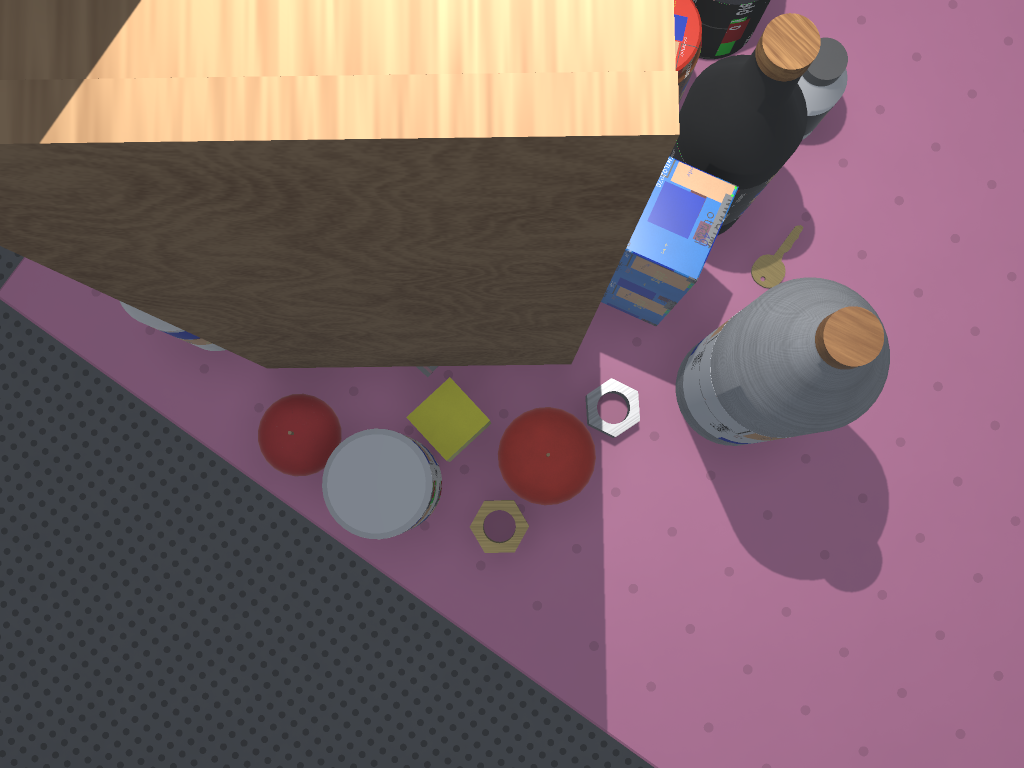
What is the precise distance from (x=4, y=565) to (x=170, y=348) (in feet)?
3.085

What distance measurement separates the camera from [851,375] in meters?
0.583

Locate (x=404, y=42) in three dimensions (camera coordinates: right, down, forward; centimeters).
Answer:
(-2.8, -9.0, 29.7)

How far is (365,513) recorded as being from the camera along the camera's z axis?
74.7cm

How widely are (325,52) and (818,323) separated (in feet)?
1.146

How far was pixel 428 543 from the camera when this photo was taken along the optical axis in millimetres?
855

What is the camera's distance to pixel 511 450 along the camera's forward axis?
0.803 meters

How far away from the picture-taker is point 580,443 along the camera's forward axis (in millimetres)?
803

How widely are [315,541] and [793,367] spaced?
3.769ft

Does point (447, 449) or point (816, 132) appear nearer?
point (447, 449)

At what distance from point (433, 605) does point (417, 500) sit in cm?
13.7

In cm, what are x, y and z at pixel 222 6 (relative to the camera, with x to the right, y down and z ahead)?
(-7.7, -10.0, 29.8)

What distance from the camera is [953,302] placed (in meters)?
0.869

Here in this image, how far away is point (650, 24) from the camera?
0.297m

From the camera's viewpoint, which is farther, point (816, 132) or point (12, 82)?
point (816, 132)

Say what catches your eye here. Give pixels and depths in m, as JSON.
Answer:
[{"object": "key", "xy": [774, 263], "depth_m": 0.869}, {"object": "cube", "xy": [449, 420], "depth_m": 0.819}]

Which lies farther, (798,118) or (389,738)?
(389,738)

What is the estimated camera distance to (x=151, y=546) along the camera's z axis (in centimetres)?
163.0
